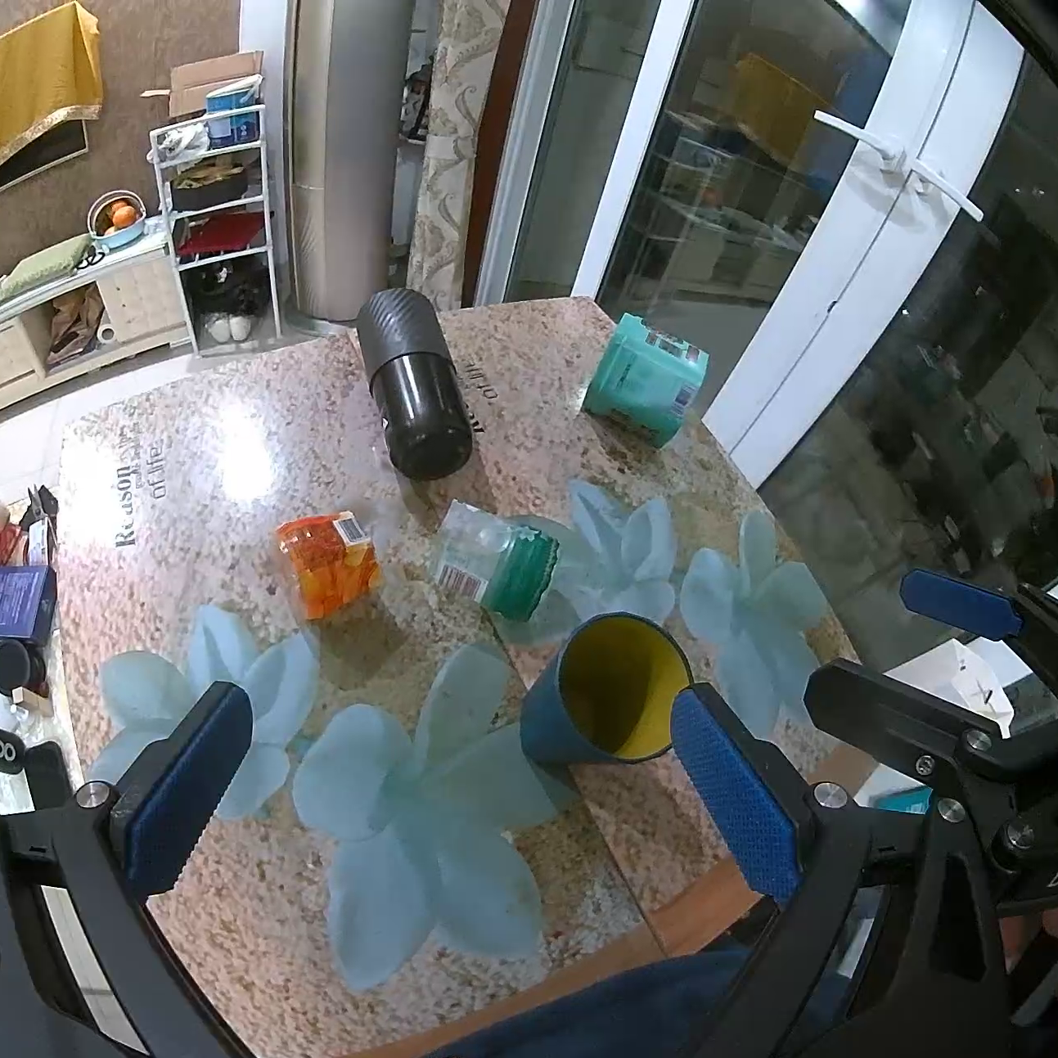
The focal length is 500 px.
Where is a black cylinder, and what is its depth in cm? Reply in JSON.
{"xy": [404, 348], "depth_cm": 38.2}
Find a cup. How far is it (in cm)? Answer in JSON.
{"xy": [600, 703], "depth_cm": 30.8}
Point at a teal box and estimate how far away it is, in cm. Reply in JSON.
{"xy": [650, 375], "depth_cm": 40.0}
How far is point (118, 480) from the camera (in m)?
0.367
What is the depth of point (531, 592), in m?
0.312
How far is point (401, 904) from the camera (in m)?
0.251
